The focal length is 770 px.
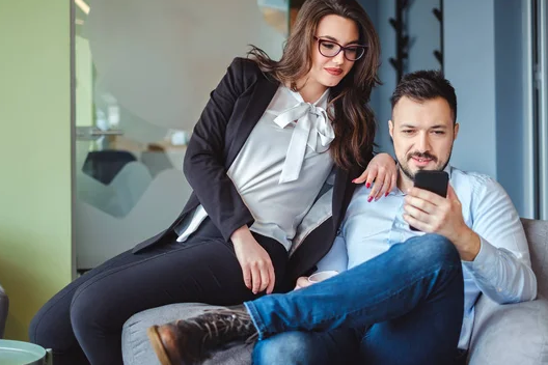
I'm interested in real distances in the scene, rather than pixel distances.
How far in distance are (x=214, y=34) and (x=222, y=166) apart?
3.29 meters

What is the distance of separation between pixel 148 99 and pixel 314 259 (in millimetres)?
3358

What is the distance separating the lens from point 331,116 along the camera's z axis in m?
2.24

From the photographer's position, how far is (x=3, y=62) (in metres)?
3.09

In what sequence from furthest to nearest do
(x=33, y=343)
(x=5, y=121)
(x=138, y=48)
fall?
(x=138, y=48)
(x=5, y=121)
(x=33, y=343)

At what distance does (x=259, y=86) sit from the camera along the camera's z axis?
2.22 m

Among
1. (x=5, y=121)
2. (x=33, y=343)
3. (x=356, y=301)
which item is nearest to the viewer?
(x=356, y=301)

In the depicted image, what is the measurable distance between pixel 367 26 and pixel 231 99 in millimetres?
438

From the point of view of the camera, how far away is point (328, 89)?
2277 mm

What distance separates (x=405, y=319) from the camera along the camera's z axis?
1.74m

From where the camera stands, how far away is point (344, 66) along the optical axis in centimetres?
217

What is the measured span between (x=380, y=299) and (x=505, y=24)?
11.0 feet

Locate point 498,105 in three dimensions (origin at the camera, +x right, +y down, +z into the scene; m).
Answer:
(1.32, -0.45, 4.51)

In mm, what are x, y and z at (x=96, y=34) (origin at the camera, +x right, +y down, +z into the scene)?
(-1197, -995, 5171)

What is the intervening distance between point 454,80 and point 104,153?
2.38 metres

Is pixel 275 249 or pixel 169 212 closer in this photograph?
pixel 275 249

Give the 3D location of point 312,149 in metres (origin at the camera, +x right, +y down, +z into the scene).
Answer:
(0.11, -0.09, 2.17)

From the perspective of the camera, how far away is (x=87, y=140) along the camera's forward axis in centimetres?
521

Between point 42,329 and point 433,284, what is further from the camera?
point 42,329

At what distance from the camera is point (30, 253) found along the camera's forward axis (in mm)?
3096

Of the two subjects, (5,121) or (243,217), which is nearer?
(243,217)

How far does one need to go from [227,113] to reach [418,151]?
55cm

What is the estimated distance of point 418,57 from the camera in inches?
225
